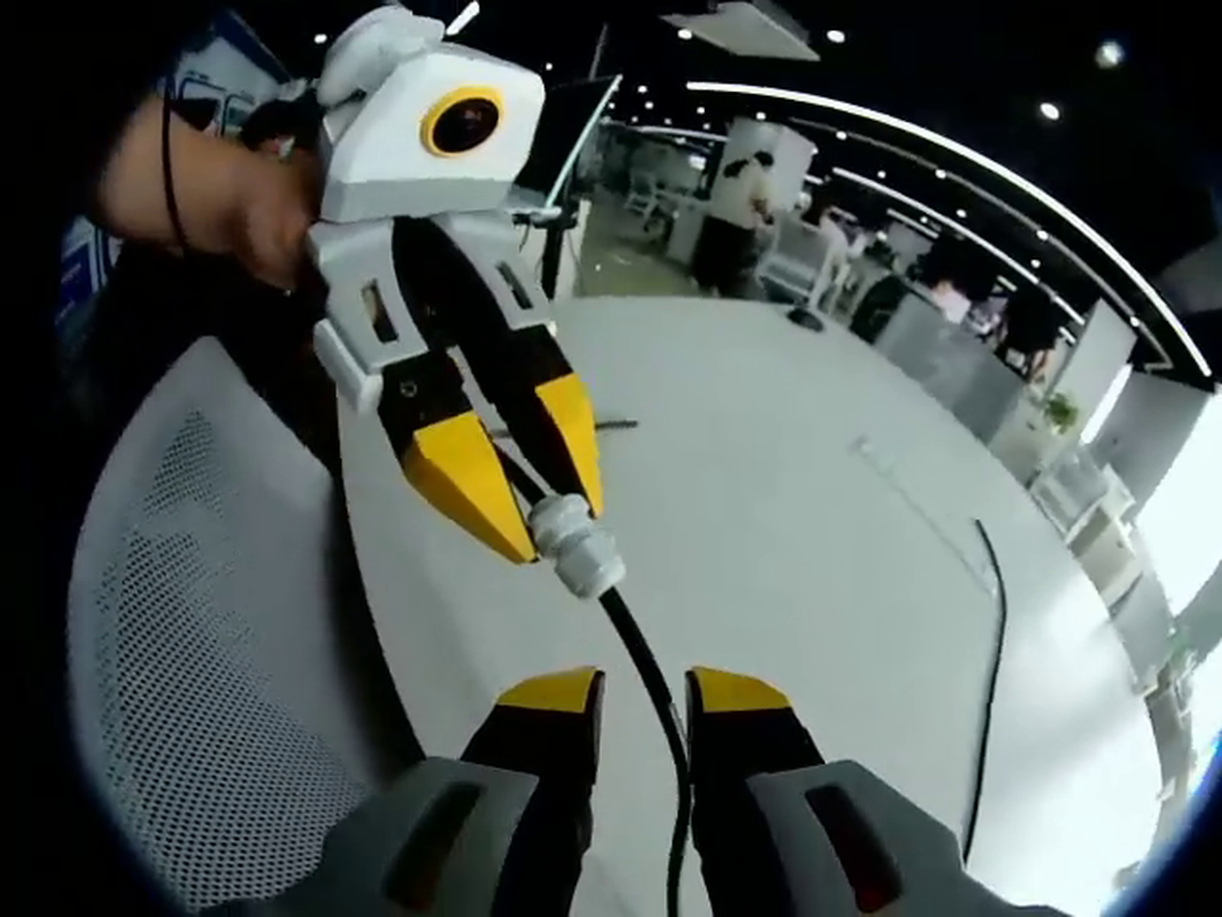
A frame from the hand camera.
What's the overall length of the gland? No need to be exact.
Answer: 3 centimeters.
